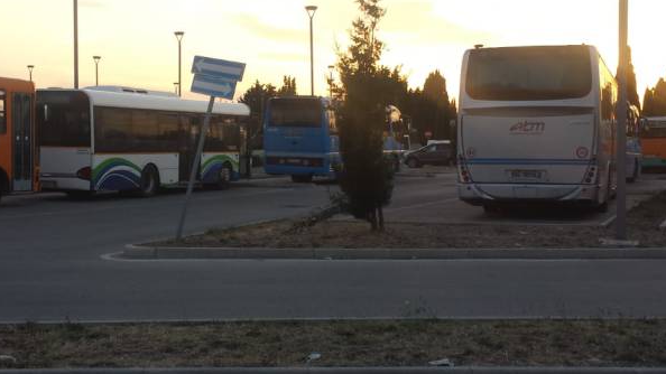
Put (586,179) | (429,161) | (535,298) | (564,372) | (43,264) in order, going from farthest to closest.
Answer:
(429,161)
(586,179)
(43,264)
(535,298)
(564,372)

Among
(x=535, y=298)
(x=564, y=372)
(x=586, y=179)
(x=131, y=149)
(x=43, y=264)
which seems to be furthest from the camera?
(x=131, y=149)

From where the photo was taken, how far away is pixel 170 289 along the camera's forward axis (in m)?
10.7

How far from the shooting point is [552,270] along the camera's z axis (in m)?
12.7

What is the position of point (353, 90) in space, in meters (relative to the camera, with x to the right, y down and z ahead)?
(0.32, -1.53, 15.64)

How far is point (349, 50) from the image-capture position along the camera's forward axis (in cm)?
2120

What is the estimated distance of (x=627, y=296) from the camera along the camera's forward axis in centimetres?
1035

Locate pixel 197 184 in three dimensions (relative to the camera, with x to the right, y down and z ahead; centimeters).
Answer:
(-472, -10, 3447)

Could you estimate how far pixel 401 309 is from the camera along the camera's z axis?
9.38m

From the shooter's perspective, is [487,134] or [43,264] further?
[487,134]

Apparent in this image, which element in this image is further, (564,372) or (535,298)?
(535,298)

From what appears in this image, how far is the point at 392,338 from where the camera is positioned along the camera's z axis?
24.9 ft

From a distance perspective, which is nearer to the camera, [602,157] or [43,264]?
[43,264]

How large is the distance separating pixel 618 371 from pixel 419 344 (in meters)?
1.46

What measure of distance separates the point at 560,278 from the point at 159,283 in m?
4.70

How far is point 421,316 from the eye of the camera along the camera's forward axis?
350 inches

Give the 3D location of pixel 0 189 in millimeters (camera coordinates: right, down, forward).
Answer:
(-8232, 72, 24162)

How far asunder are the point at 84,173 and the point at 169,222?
296 inches

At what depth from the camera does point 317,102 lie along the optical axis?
1465 inches

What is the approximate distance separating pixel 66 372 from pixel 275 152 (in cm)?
3161

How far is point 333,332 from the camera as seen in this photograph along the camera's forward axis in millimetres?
7824

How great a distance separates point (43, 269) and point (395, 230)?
252 inches

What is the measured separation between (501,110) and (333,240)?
21.7 feet
